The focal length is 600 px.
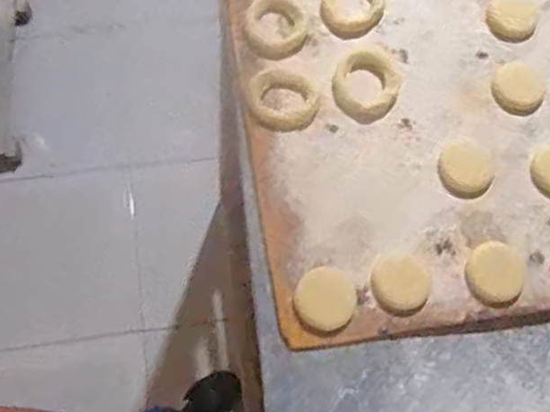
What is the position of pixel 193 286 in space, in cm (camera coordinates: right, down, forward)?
(-19.5, 19.2, 142.9)

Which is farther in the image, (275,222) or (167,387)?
(167,387)

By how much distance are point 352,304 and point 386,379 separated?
0.204 feet

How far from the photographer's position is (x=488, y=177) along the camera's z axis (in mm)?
514

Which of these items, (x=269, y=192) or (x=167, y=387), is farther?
(x=167, y=387)

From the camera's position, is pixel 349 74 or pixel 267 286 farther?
pixel 349 74

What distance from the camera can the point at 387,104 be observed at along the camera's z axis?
0.531m

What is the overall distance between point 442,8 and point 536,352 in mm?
319

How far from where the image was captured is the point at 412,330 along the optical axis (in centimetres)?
47.4

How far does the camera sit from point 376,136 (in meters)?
0.524

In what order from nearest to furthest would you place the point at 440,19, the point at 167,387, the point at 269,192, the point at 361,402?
the point at 361,402, the point at 269,192, the point at 440,19, the point at 167,387

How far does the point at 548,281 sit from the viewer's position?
48.7 centimetres

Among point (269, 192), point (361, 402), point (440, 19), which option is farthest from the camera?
point (440, 19)

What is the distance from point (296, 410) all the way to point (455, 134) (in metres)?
0.270

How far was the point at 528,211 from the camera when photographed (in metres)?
0.509

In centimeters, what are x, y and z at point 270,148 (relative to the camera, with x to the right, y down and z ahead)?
(-0.4, -4.9, 51.3)

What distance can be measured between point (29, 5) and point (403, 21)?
133.4 centimetres

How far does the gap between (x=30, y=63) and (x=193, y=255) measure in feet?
2.124

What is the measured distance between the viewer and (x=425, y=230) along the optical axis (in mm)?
496

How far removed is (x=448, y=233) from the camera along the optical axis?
0.496 m

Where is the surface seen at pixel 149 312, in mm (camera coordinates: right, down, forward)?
(-306, 260, 1458)

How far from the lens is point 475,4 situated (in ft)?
1.869

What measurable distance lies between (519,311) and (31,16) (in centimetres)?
150.8
